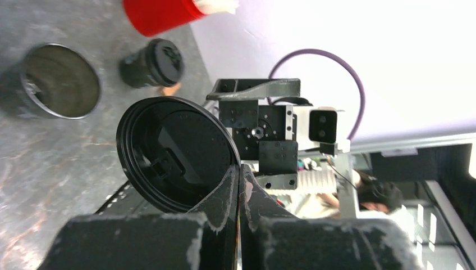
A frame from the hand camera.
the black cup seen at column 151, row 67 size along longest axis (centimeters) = 12.2
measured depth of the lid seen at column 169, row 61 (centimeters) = 45.2
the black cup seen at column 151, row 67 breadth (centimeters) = 7.9
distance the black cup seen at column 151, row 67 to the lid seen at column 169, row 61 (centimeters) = 4.3
